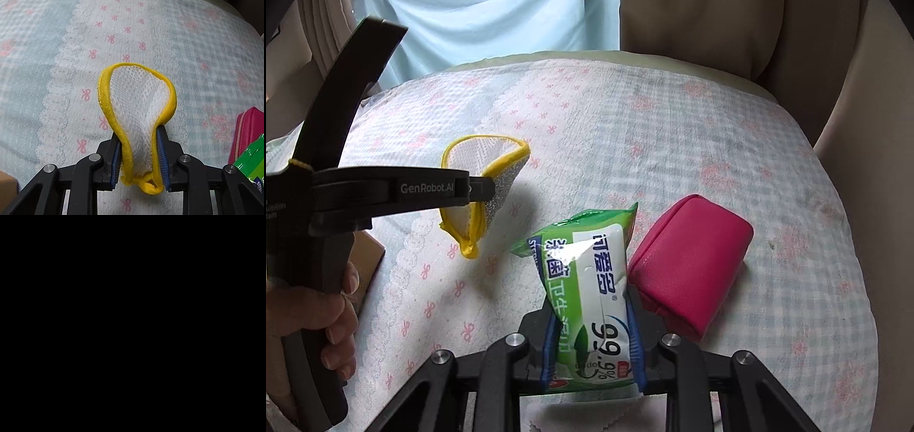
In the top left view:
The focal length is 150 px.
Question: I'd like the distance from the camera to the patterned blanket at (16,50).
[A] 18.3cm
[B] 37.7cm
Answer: A

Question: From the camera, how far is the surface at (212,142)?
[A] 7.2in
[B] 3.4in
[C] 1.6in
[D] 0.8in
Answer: A

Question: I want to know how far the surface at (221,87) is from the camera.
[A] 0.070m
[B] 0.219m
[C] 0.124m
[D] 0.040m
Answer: B

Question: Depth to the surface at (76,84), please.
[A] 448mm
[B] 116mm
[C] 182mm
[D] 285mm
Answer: C

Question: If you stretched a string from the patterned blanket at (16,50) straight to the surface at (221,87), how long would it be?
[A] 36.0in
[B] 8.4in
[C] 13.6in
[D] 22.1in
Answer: C

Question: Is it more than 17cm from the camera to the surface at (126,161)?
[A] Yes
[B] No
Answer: B

